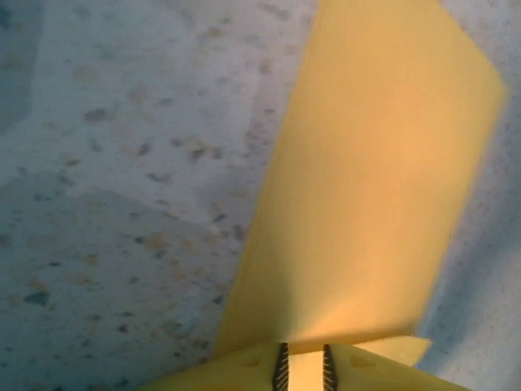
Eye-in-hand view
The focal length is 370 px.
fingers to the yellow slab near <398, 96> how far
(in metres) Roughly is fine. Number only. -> 0.07
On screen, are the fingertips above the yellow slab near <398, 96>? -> no
